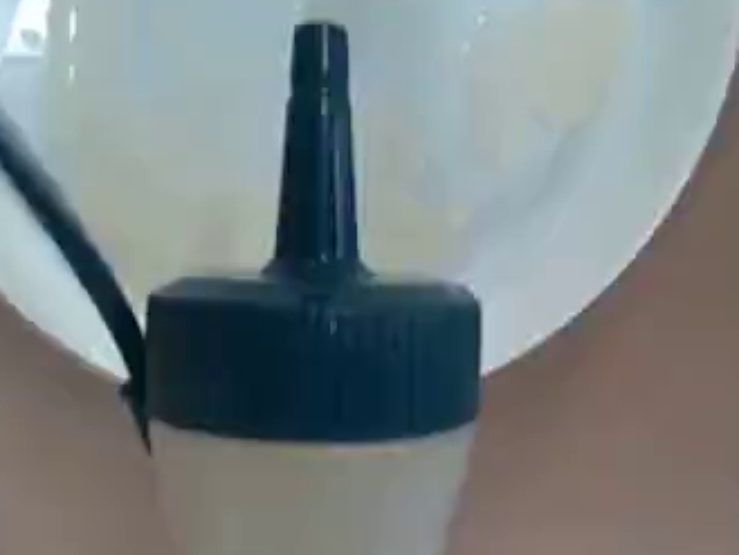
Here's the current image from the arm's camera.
Query: Is pixel (187, 48) more than 3.4 inches from where the picture was taken?
Result: Yep
Query: If you measured straight from pixel (537, 293) to pixel (281, 21) with a ruler, what would you get?
Result: 3.7 inches
Query: Depth check: which is nearer the camera, pixel (156, 41) or pixel (508, 151)?
Result: Pixel (156, 41)
Query: Tell me the distance between the camera and pixel (281, 21).
Result: 7.8 inches
Query: If you stretched a string from pixel (508, 151) straight to pixel (156, 41), how long would it be?
Result: 3.5 inches
